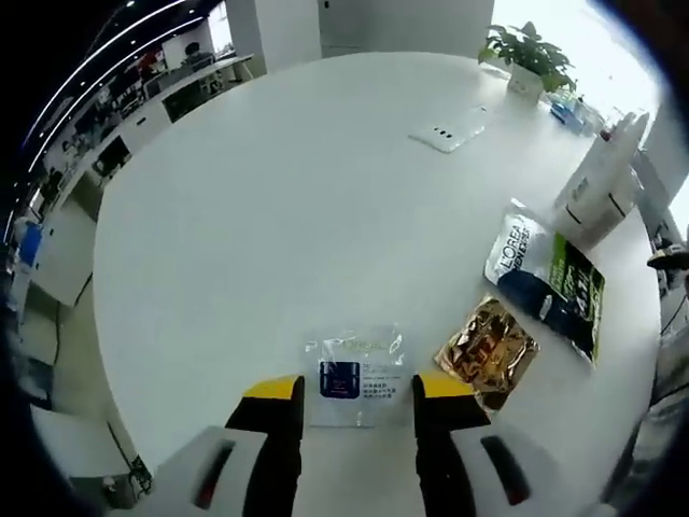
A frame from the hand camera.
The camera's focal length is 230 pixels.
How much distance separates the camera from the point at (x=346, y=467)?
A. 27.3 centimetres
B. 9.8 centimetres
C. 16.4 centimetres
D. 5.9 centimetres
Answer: B.
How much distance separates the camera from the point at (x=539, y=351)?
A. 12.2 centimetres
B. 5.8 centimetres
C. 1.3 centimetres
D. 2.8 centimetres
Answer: A.
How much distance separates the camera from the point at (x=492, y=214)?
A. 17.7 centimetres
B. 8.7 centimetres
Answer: A.
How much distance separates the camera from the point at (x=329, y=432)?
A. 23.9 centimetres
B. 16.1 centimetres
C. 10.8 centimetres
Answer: C.
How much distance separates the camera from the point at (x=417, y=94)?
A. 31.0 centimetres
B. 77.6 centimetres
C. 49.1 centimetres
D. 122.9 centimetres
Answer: A.
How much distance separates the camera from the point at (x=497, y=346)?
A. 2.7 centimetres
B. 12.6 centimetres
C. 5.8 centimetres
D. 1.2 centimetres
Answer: B.
